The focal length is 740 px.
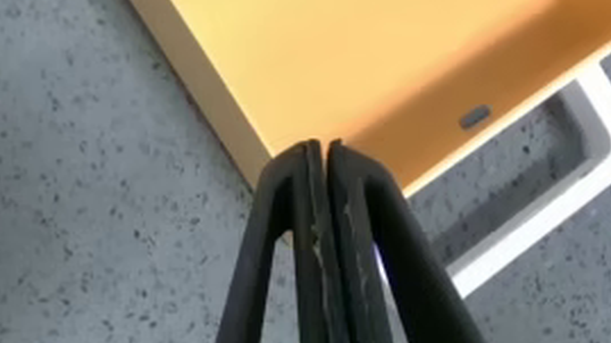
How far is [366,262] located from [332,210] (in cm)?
1.4

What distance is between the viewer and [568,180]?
35.4 centimetres

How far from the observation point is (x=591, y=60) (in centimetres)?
32.9

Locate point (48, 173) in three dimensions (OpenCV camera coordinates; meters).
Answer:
(-0.111, 0.001, 0.312)

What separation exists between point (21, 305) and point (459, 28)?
246 mm

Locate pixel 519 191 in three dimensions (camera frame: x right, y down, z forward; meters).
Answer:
(0.105, 0.011, 0.371)

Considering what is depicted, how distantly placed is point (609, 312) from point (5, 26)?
32.0cm

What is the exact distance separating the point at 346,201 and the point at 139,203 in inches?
9.11

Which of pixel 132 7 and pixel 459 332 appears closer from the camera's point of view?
pixel 459 332

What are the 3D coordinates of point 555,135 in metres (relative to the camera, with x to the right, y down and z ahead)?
(0.126, -0.018, 0.382)

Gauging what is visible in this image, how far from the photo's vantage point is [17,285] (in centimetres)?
30.1

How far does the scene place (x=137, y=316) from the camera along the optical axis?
0.312 meters

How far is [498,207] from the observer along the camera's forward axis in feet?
1.204

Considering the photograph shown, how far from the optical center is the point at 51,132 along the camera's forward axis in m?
0.315

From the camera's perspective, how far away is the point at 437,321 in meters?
0.088

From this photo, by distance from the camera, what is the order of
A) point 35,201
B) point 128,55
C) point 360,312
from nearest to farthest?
point 360,312 → point 35,201 → point 128,55

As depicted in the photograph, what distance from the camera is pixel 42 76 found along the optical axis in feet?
1.044

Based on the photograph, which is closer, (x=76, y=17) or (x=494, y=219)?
(x=76, y=17)

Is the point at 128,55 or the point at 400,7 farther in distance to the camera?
the point at 400,7

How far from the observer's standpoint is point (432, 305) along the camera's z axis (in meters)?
0.090

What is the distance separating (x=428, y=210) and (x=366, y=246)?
26.7 cm

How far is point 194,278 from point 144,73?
95mm

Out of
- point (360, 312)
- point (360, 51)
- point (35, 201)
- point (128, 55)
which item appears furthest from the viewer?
point (360, 51)
